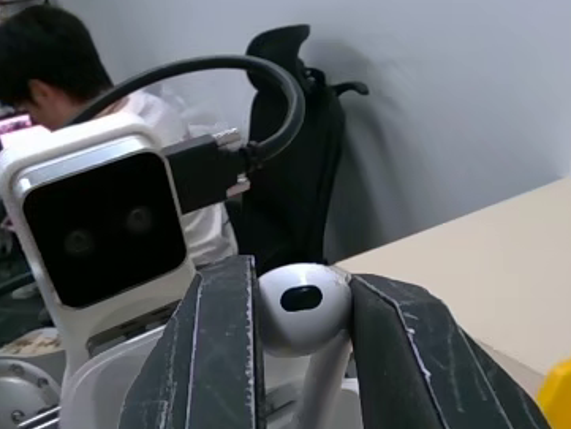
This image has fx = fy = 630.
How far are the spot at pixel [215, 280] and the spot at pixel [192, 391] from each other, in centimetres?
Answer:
2.5 cm.
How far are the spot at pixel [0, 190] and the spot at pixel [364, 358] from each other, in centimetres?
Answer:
11.5 cm.
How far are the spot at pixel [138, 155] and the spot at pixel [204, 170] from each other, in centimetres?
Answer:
2.8 cm.
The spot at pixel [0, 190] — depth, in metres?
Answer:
0.161 m.
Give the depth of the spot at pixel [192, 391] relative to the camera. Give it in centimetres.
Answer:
6.3 cm.
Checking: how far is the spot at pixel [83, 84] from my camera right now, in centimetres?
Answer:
115.6 cm.
